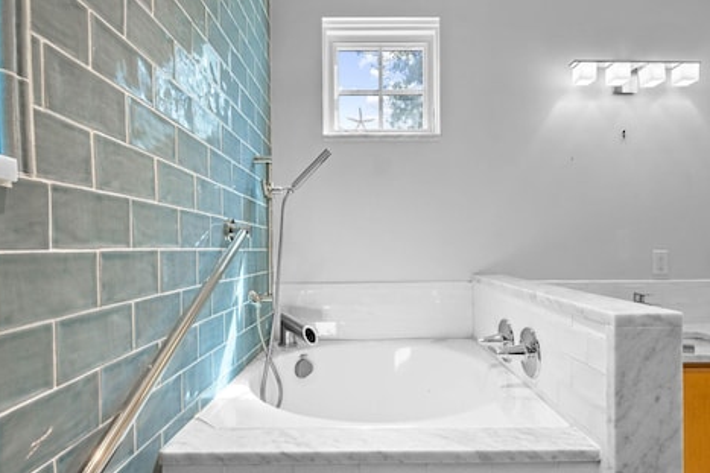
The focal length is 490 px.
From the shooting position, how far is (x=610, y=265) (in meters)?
2.50

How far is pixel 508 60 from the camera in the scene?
8.23 ft

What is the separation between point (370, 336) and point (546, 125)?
140 cm

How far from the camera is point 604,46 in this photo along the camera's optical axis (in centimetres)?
252

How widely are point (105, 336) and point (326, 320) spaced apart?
5.38ft

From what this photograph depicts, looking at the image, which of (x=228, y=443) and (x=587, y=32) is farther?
(x=587, y=32)

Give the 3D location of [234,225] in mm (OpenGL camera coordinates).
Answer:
(-415, 35, -1724)

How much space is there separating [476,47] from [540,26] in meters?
0.35

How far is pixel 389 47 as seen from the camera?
2.59 metres

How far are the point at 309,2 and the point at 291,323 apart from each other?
5.21 feet

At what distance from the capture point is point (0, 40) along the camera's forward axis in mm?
645

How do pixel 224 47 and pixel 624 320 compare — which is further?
pixel 224 47

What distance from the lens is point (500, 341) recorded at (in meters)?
1.76

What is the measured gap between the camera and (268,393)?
74.9 inches

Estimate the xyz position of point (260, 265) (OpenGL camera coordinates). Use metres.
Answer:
(-0.43, -0.13, -2.25)

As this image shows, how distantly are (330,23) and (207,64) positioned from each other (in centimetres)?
125

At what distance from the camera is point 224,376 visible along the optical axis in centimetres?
162

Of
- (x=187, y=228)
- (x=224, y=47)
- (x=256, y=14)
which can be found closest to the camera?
(x=187, y=228)

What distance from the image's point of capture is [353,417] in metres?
2.16

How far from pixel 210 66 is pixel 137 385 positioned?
0.97 metres

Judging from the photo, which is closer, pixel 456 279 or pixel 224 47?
pixel 224 47

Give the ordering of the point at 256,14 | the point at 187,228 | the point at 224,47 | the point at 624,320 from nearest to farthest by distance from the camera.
the point at 624,320
the point at 187,228
the point at 224,47
the point at 256,14

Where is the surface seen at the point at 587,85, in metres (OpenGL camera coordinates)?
(1.19, 0.77, -2.50)
